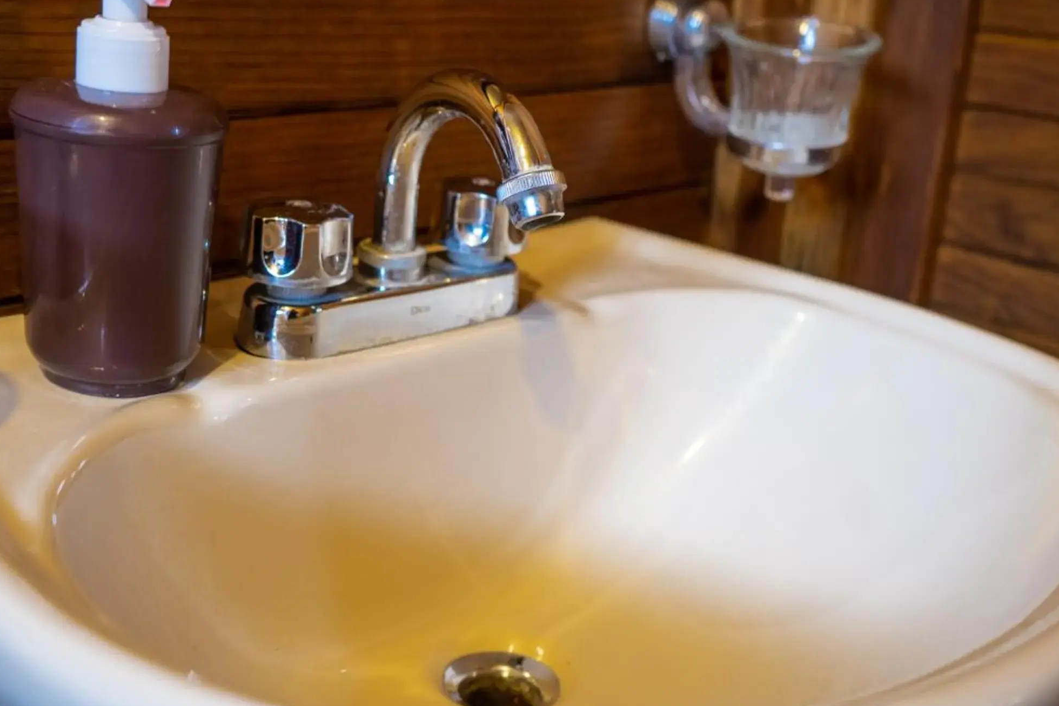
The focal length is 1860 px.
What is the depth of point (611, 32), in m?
1.153
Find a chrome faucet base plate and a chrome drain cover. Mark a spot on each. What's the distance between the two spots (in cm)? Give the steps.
Chrome faucet base plate: at (375, 312), depth ≈ 92.4 cm
Chrome drain cover: at (501, 683), depth ≈ 92.3 cm
Gap across the image ≈ 19.5 cm
Depth gap = 92.4 - 92.3 = 0.1 cm
Straight-line distance = √(gap across the image² + depth gap²) = √(19.5² + 0.1²) = 19.5 cm
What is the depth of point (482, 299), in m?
0.968
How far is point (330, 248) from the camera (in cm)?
89.7
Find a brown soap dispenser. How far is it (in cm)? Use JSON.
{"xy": [115, 204], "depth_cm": 80.4}
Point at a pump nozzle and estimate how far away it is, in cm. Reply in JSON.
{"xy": [124, 37], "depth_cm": 78.7}
